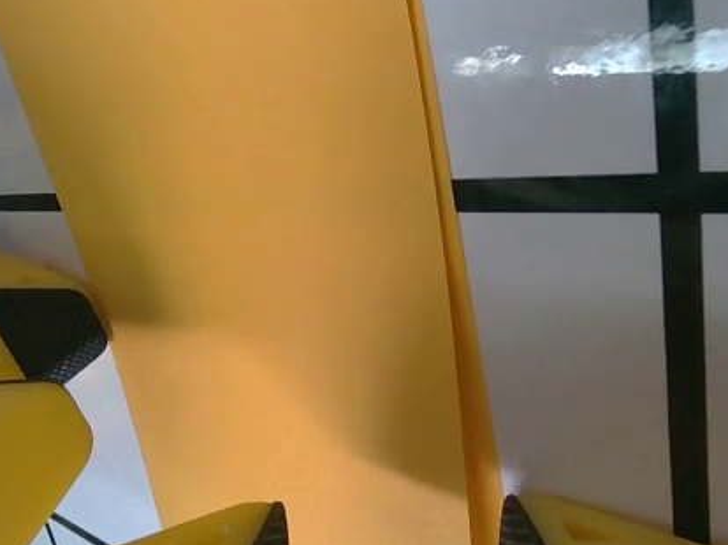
Question: If you measured from the camera, would the surface at (164, 232) or the surface at (693, 282) be closer? Use a full sentence.
Answer: Checking the surface at (164, 232) against the surface at (693, 282), the one with less depth is the surface at (693, 282).

Question: camera to the surface at (579, 115) distance pls
Measure in inches. Use a full sentence.
Answer: The camera sees the surface at (579, 115) at a depth of 3 inches.

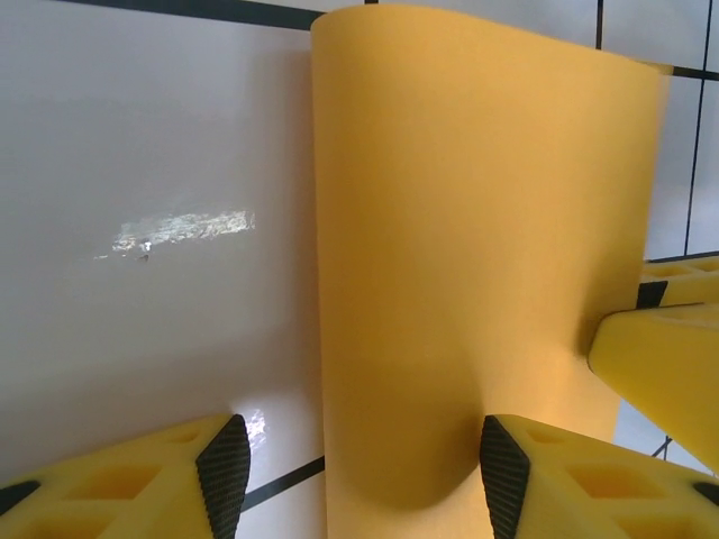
Question: camera to the surface at (254, 490) distance pls
Measure in inches. Use a full sentence.
Answer: The camera sees the surface at (254, 490) at a depth of 4 inches.

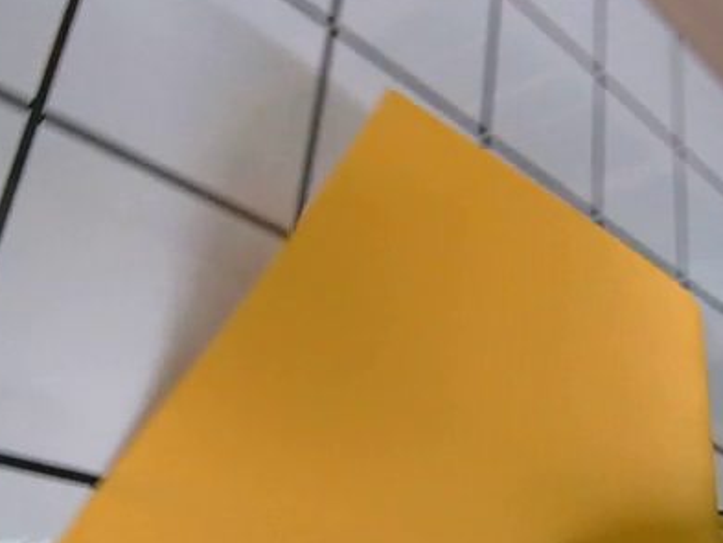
Question: camera to the surface at (0, 150) distance pls
Measure in inches. Use a full sentence.
Answer: The camera sees the surface at (0, 150) at a depth of 8 inches.

